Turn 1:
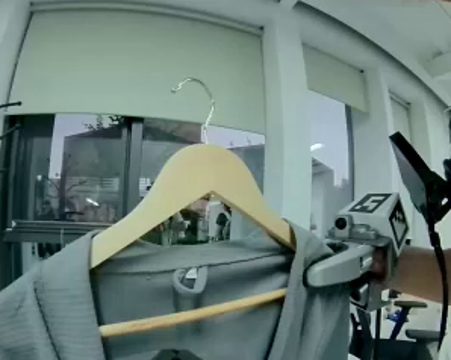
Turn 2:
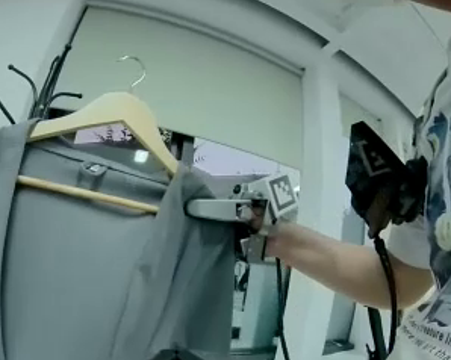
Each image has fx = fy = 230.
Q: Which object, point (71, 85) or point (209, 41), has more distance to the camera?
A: My answer is point (209, 41).
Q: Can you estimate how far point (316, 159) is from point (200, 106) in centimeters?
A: Estimated: 72.1cm.
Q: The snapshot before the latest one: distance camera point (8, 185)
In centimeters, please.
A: Close to 94.0cm.
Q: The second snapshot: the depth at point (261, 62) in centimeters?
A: Roughly 149.3cm from the viewpoint.
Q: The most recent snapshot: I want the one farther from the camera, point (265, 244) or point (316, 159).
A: The more distant is point (316, 159).
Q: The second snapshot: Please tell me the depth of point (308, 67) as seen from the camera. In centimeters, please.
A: The depth is 162.2cm.
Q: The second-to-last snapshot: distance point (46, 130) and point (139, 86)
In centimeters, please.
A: roughly 58.0cm
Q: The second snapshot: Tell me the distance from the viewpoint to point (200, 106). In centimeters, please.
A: I'd say 122.0cm.
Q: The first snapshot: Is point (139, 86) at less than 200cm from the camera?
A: Yes.
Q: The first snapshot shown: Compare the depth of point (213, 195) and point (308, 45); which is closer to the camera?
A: Point (213, 195), by the look of it.
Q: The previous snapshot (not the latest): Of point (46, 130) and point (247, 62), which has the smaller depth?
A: Point (46, 130) is closer.
